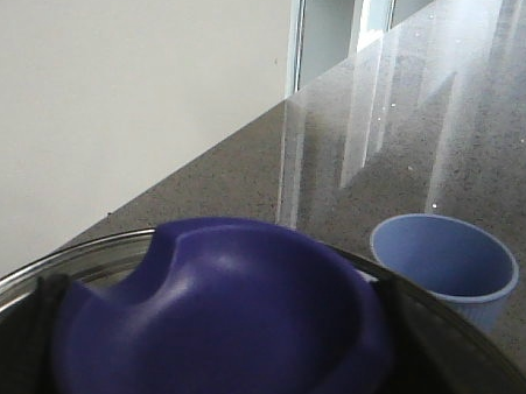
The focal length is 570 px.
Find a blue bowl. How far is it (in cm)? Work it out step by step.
Position in the image: (240, 344)
Edges: (54, 338), (388, 338)
Apparent size = 388 − 54 = 334 px
True size ≈ 6.1 cm
Distance = focal length × true size / apparent size = 570 × 6.1 / 334 = 10.4 cm
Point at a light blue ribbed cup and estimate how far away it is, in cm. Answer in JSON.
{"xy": [446, 254], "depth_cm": 38.5}
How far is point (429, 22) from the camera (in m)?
1.19
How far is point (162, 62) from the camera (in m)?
0.57
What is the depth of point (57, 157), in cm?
48.6
